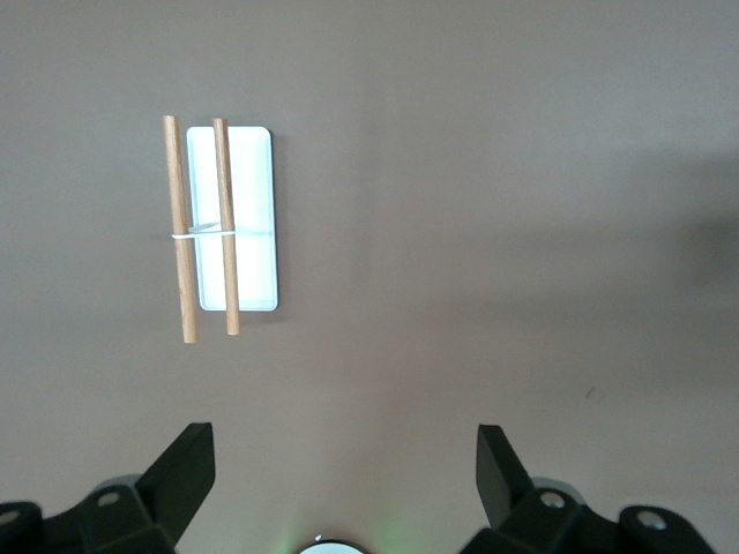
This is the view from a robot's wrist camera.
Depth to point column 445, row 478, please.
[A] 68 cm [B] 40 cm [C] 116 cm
[A]
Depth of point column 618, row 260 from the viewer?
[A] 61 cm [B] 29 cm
[A]
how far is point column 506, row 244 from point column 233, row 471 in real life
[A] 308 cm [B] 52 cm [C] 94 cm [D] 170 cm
[B]
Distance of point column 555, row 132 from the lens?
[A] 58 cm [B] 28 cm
[A]
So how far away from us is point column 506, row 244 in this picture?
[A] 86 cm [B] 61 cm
[B]
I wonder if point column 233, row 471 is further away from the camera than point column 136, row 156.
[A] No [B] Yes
[B]
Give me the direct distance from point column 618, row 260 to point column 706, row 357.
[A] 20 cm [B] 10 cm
[A]
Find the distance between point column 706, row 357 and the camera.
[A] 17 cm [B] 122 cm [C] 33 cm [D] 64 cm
[D]
